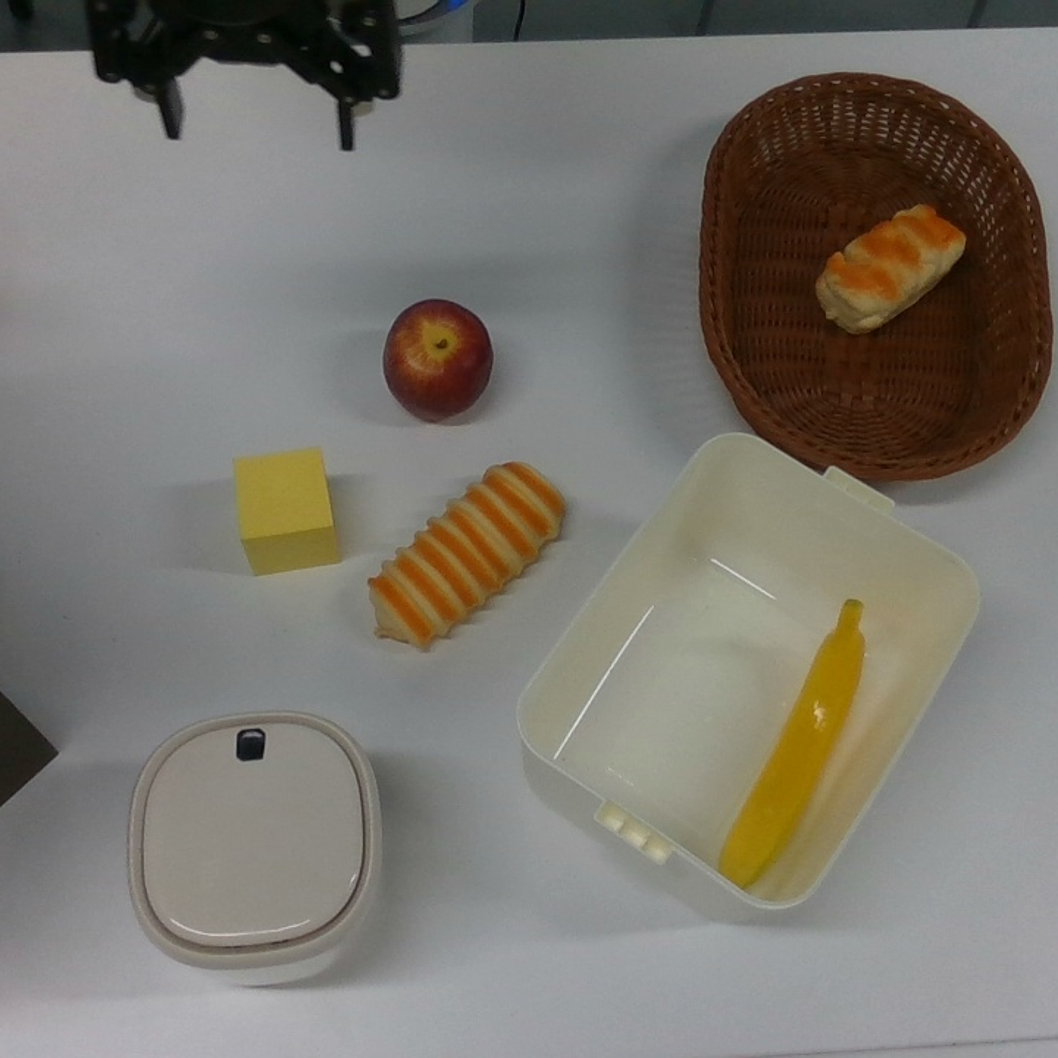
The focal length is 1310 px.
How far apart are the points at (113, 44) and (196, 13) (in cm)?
7.5
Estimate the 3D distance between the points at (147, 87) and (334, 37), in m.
0.097
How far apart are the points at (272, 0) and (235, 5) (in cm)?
1.7
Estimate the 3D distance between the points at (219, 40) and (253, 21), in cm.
4.1
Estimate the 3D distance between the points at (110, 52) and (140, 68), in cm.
2.1
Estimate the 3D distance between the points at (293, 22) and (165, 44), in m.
0.070
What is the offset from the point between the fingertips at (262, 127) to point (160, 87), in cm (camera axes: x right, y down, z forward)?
-4.3, -0.6, -4.5
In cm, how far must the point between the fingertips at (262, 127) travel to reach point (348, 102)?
6.5
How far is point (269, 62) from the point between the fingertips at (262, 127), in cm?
6.5
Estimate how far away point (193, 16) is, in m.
0.579
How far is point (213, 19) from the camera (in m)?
0.579
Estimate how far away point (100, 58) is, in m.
0.640
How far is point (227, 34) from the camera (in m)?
0.622
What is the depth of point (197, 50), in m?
0.626
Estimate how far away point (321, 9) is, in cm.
61.0
